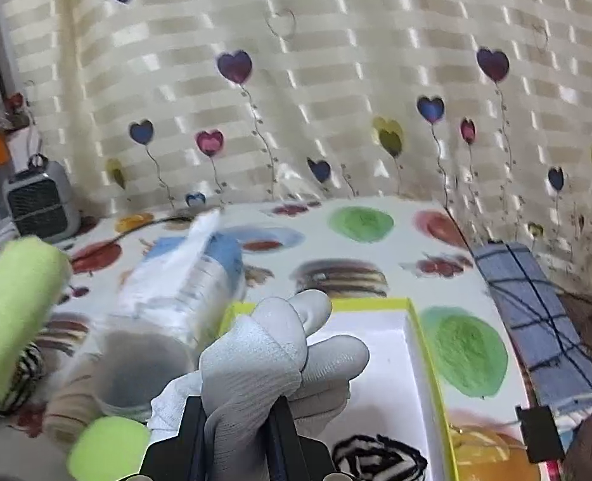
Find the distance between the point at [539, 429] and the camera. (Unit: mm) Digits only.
217
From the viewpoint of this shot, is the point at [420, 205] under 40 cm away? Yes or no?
no
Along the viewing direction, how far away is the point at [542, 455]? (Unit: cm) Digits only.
19.9
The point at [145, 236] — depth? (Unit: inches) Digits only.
21.2
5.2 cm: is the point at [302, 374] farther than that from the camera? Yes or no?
yes
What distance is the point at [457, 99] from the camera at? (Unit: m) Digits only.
0.606
